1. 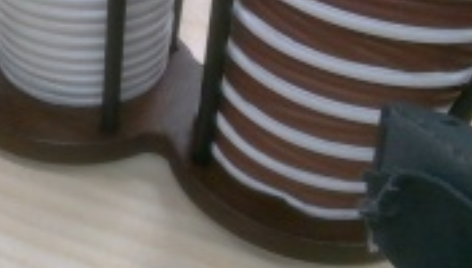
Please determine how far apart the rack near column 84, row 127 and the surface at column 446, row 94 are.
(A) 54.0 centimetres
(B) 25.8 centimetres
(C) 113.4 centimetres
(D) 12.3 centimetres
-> D
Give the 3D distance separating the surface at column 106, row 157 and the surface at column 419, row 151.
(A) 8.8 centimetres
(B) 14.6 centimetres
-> B
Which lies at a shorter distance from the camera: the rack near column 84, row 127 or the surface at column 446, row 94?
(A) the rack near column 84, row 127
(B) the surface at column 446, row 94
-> B
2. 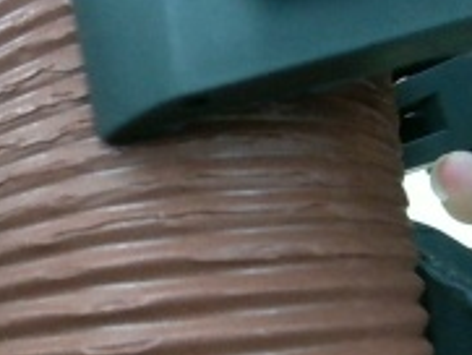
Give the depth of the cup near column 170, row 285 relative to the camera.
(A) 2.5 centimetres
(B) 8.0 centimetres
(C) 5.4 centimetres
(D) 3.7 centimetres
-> C
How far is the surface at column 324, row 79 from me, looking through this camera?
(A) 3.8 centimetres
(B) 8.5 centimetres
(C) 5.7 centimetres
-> C
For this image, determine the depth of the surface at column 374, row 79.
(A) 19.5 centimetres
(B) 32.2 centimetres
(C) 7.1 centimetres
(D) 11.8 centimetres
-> C
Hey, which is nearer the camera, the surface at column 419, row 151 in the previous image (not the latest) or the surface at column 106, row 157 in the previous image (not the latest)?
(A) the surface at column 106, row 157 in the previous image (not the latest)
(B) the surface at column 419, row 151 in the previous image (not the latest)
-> B
